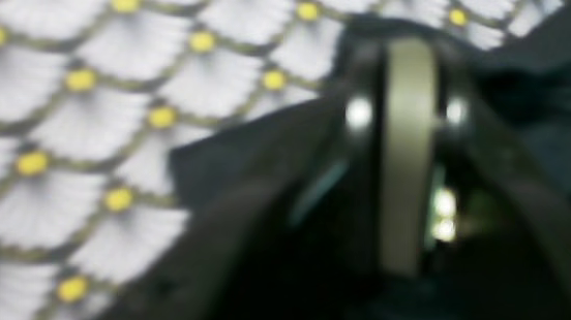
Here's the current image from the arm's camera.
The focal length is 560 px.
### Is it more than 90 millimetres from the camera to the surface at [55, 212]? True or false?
true

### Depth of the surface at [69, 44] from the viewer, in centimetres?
18.9 centimetres

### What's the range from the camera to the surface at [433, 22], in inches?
8.1 inches

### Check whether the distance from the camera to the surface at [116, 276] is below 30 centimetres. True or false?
true

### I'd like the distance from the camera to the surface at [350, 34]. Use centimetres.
20.1 centimetres

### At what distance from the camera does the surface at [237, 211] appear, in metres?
0.079 metres

